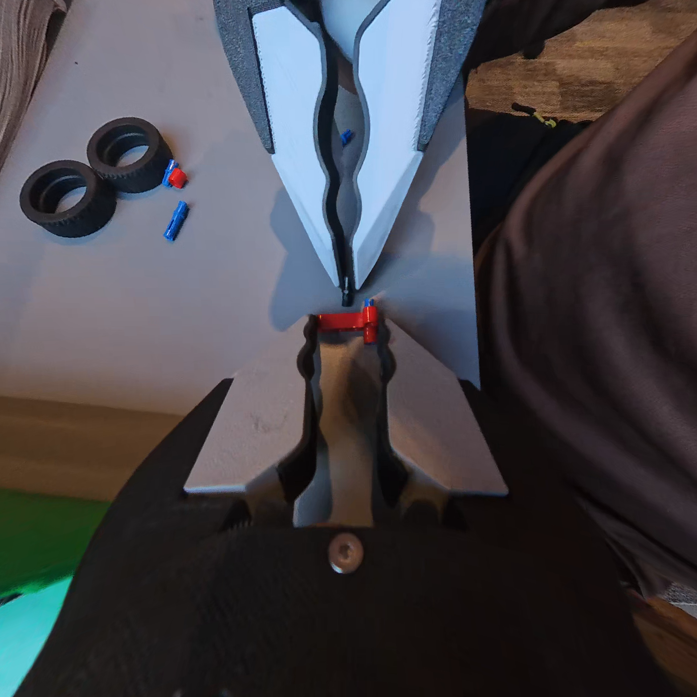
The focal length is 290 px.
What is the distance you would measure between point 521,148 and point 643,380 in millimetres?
251

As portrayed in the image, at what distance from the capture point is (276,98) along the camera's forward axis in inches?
4.45

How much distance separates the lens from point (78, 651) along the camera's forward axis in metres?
0.043

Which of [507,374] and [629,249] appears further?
[507,374]

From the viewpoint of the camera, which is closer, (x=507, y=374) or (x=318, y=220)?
(x=318, y=220)

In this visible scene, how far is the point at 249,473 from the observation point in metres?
0.066

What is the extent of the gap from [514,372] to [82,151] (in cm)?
32.3

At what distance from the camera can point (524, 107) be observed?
0.662 m

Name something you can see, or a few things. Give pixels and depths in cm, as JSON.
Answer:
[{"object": "short blue pin", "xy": [367, 302], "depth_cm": 15.2}, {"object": "loose blue pin", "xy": [175, 220], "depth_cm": 16.7}, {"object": "red lego beam", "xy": [341, 321], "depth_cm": 14.9}, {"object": "grey table", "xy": [132, 320], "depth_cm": 15.9}, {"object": "small red-and-blue connector", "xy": [174, 178], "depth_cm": 17.2}, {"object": "small black pin", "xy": [345, 298], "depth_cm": 15.2}]

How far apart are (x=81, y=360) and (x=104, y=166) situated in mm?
109

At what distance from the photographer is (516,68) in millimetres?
1073

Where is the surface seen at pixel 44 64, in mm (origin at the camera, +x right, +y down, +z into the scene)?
(-212, -199, 204)

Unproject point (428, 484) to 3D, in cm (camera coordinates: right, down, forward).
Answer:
(1.8, 3.0, 6.5)

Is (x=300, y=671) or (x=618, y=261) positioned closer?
(x=300, y=671)

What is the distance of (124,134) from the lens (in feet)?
0.582

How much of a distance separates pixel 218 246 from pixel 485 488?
17.3 centimetres

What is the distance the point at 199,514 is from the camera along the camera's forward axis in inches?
2.31

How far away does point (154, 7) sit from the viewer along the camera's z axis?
21.5cm
